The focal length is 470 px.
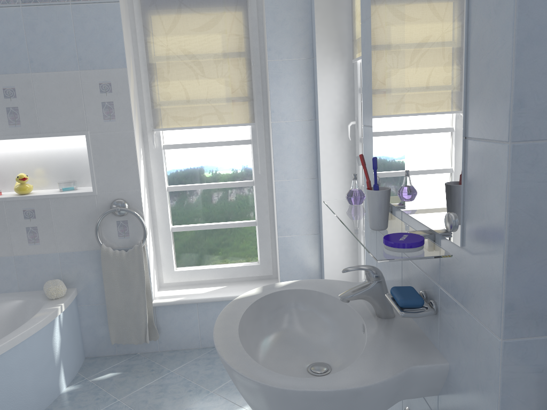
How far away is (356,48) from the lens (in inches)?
92.5

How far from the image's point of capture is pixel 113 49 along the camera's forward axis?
8.29 ft

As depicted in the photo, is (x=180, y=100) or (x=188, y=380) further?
(x=180, y=100)

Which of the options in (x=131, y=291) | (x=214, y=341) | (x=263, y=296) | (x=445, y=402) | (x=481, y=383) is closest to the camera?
(x=481, y=383)

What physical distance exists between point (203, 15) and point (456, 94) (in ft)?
6.96

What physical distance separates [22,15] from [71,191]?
0.95 m

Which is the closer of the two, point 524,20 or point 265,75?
point 524,20

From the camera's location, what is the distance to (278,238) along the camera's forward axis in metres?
2.79

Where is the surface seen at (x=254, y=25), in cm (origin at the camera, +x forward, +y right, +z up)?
(273, -11, 104)

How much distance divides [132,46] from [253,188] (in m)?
1.08

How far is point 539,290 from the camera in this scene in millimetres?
788

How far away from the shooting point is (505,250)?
77 cm

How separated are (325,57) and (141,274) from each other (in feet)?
5.16

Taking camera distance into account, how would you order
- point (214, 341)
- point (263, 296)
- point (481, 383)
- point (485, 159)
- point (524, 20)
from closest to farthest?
1. point (524, 20)
2. point (485, 159)
3. point (481, 383)
4. point (214, 341)
5. point (263, 296)

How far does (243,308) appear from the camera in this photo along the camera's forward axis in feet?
4.56

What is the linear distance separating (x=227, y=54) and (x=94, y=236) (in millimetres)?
1300

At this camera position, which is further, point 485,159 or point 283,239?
point 283,239

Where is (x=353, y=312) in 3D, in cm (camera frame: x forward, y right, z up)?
(135, 23, -30)

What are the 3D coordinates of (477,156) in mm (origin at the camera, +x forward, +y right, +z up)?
(841, 362, 86)

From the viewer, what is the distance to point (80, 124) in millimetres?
2592

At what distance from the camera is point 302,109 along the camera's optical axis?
2654mm

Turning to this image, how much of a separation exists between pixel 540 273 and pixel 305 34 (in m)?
2.09

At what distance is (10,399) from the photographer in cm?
216
